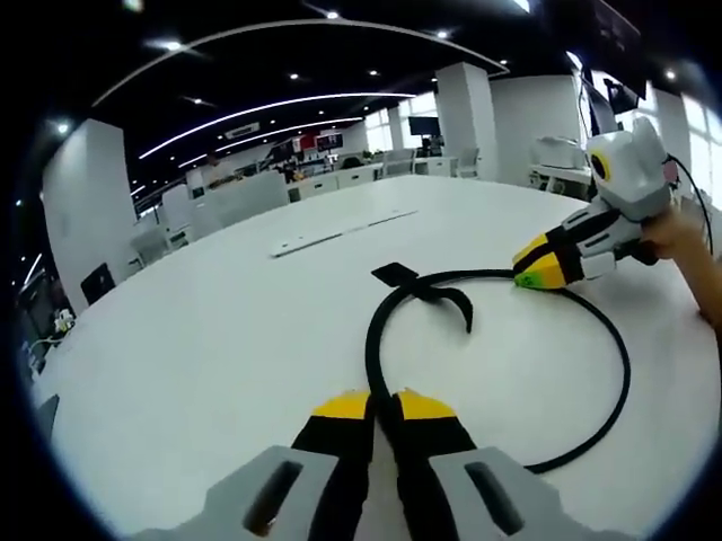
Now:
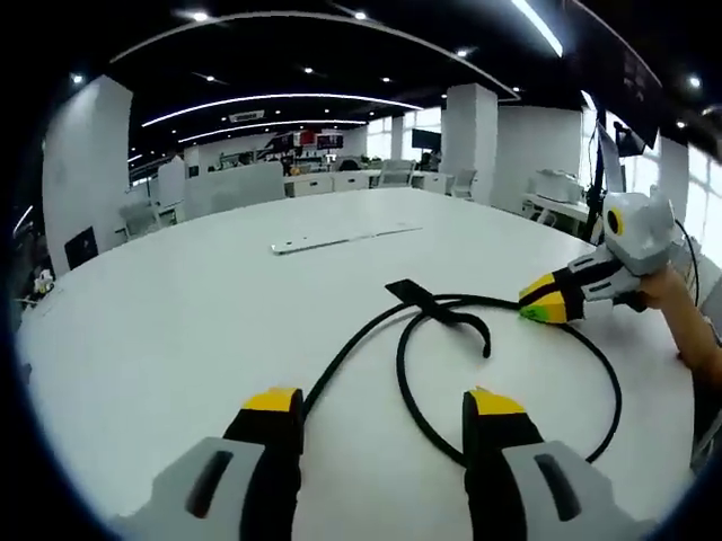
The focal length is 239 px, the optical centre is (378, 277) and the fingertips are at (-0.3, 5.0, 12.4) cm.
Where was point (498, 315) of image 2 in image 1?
[491, 286]
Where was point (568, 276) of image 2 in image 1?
[561, 235]
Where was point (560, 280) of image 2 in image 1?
[553, 239]
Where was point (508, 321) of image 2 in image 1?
[501, 292]
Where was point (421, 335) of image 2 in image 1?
[400, 315]
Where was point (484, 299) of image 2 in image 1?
[478, 272]
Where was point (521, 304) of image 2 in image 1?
[515, 272]
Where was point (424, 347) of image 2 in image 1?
[403, 328]
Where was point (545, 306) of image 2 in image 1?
[539, 270]
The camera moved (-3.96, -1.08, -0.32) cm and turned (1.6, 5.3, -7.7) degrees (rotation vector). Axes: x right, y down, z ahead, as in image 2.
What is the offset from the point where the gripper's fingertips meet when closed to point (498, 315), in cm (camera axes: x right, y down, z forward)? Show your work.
Match in image 1: (491, 286)
Lens distortion: too large to triangulate
Depth by eye ≈ 21.9 cm
Right of the camera ≈ 12.1 cm
Down from the camera ≈ 3.8 cm
Offset = (right, down, depth) - fingertips = (12.1, 3.8, 21.9) - (-0.3, 5.0, 12.4) = (12.4, -1.2, 9.5) cm
Is that point where the fingertips would close? no
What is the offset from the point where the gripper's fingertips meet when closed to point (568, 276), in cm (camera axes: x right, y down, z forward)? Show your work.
Match in image 1: (561, 235)
Lens distortion: too large to triangulate
Depth by eye ≈ 19.5 cm
Right of the camera ≈ 20.1 cm
Down from the camera ≈ -0.1 cm
Offset = (right, down, depth) - fingertips = (20.1, -0.1, 19.5) - (-0.3, 5.0, 12.4) = (20.4, -5.1, 7.1) cm
Is that point where the fingertips would close? no
